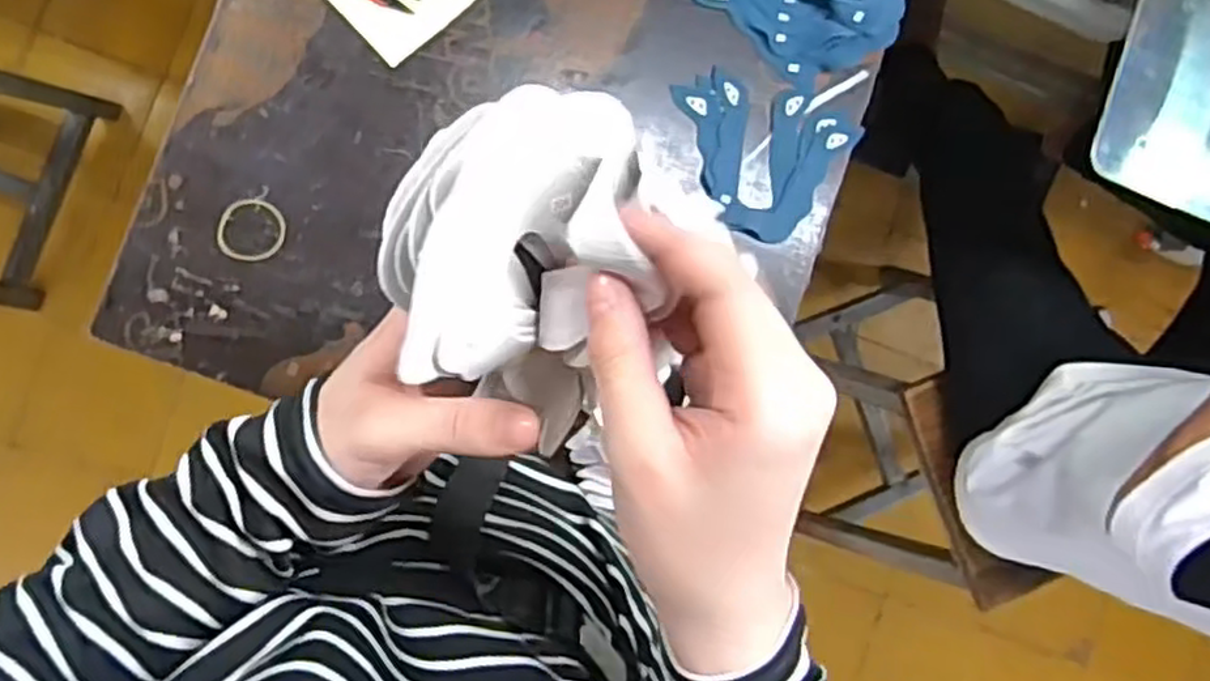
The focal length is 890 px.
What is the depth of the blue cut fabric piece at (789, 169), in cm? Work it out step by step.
Edge pixels: (672, 87), (853, 86)
Actual size ~ 14.6 cm
Size in the image = sqrt((853 - 672)**2 + (87 - 86)**2) = 181 px
Distance = focal length * actual size / size in the image = 890 * 14.6 / 181 = 71.8 cm
